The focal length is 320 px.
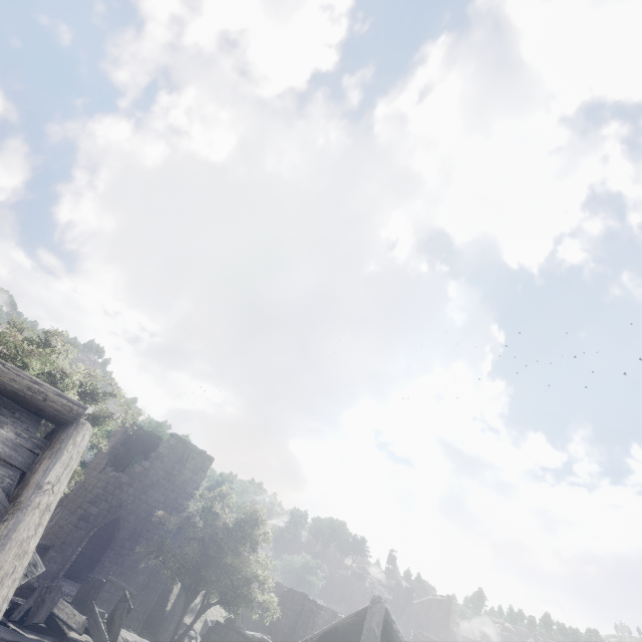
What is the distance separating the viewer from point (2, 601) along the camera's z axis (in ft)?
8.87

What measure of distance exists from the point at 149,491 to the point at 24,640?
18.3m

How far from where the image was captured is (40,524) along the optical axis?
3.44 metres

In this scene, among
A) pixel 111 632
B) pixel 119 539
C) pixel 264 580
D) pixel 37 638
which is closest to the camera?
pixel 37 638

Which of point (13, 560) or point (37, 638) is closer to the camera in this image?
point (13, 560)

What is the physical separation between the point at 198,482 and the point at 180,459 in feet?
7.50

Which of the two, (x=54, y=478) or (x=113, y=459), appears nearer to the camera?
(x=54, y=478)

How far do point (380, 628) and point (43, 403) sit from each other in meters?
9.22

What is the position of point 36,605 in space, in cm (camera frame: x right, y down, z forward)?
(-542, 542, 611)

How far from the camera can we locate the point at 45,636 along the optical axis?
665 cm

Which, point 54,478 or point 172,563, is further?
point 172,563

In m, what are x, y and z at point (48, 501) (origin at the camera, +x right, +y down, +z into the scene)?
(-3.13, 2.07, 3.69)

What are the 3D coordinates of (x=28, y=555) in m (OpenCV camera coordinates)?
(-2.87, 2.30, 3.15)

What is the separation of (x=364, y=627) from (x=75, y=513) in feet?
66.6

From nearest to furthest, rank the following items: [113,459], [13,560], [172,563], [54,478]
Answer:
[13,560]
[54,478]
[172,563]
[113,459]

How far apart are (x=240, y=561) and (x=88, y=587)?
29.6 ft

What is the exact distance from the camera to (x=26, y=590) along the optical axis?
7.02 m

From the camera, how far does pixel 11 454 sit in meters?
4.02

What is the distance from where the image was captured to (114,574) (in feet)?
64.2

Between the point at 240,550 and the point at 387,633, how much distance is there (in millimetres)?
10964

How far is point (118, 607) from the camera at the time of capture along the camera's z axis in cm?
759

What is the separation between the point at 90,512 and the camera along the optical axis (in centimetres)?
1928

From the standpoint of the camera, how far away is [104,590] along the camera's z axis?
19.1 metres
